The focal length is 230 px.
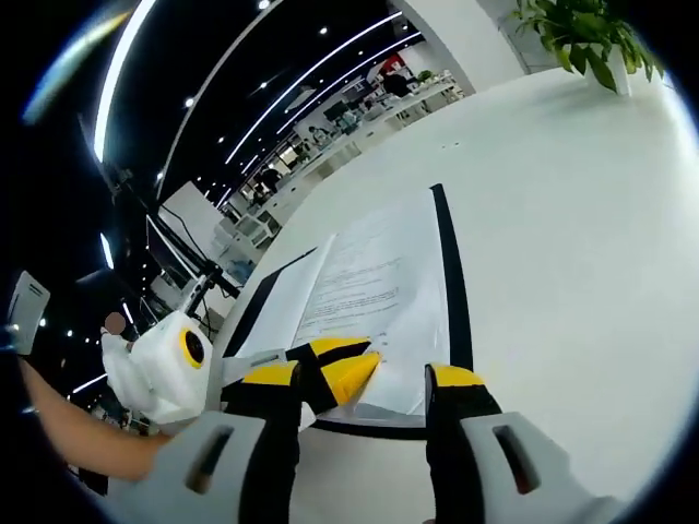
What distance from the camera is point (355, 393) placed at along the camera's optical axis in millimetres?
151

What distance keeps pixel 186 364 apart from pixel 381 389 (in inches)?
5.14

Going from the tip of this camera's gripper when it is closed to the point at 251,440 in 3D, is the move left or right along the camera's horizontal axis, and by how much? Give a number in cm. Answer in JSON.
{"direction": "left", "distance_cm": 3.5}

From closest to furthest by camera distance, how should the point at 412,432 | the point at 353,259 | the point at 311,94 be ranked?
1. the point at 412,432
2. the point at 353,259
3. the point at 311,94

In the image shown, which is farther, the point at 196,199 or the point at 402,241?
the point at 196,199

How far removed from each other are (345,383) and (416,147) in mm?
576

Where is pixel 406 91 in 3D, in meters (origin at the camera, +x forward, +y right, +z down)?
(3.227, 0.874, -3.194)

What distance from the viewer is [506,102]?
406 mm

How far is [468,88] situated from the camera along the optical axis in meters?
1.817

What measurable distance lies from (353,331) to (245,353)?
0.251 m

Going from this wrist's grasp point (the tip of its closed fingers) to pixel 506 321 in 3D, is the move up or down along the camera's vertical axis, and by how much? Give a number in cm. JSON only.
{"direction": "up", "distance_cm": 2.5}

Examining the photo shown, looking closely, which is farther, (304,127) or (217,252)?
(304,127)

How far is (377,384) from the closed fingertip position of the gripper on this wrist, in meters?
0.034

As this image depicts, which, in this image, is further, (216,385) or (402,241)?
(402,241)

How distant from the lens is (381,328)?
0.622ft

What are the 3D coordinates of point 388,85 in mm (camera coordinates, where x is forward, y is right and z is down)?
(3268, 547, -3352)

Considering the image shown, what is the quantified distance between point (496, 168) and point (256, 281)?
635 mm

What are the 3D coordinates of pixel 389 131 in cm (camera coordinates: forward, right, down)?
(202.9, 31.0, -136.8)

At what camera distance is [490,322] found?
0.457ft

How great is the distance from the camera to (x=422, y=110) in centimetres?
362.9

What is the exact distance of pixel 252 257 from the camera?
343.4 centimetres

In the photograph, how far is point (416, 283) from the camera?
20.1 cm

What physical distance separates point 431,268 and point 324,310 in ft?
0.430

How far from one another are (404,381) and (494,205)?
0.198 m

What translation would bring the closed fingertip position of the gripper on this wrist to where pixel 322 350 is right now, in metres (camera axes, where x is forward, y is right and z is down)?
(0.049, -0.033, 0.005)

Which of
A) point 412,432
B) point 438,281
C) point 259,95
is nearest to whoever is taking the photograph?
point 412,432

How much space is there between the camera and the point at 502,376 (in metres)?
0.109
